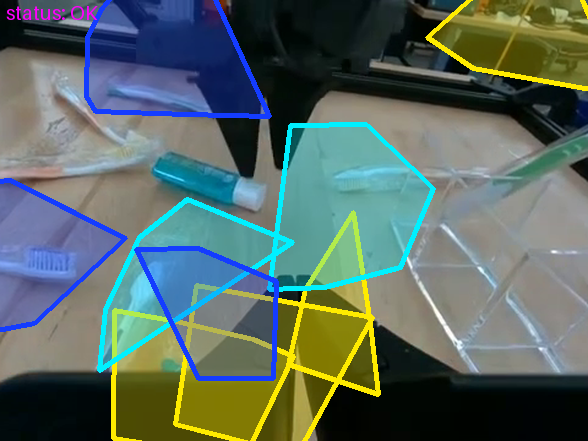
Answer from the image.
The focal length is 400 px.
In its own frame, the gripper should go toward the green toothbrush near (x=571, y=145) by 6.7 inches right and 0.7 inches up.
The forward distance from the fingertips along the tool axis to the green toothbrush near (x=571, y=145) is 5.1 inches.
